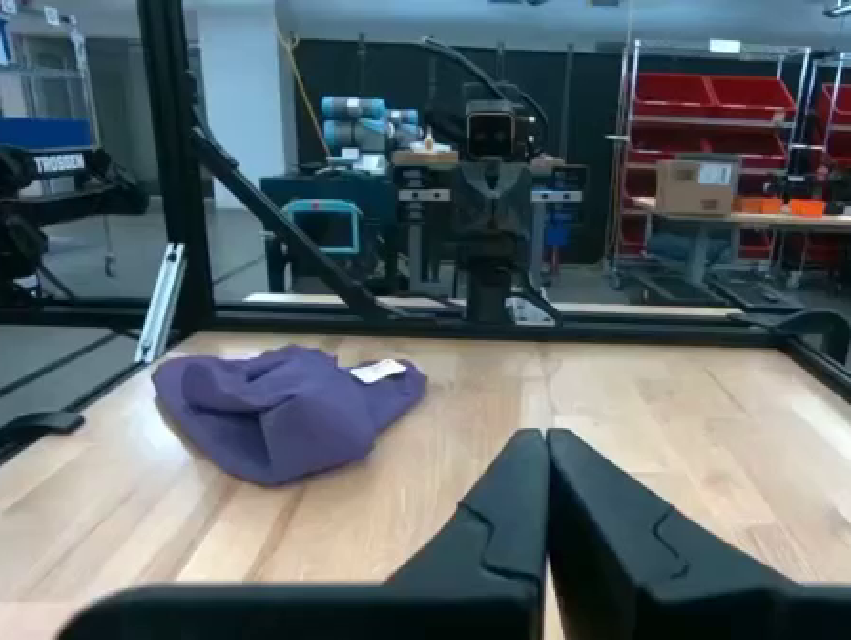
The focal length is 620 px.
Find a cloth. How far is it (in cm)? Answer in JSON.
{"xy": [277, 411], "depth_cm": 42.6}
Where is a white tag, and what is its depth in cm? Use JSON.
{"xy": [382, 369], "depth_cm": 62.3}
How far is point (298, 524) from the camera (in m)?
0.40
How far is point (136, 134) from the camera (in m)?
3.91
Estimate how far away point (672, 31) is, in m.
3.79
